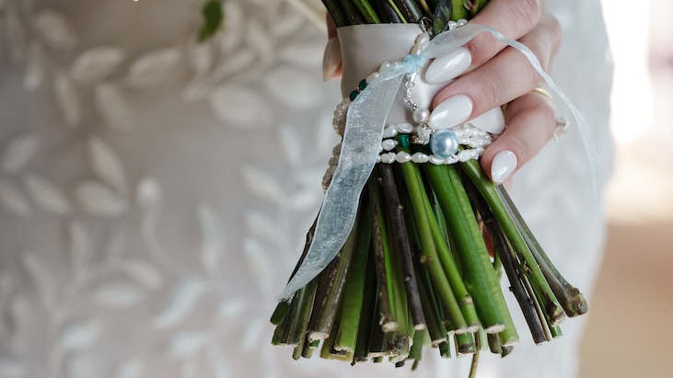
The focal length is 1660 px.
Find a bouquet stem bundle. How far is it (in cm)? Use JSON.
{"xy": [426, 275], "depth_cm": 69.3}
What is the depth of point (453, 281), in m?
0.69
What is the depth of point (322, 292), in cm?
70.7
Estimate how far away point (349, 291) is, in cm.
70.0
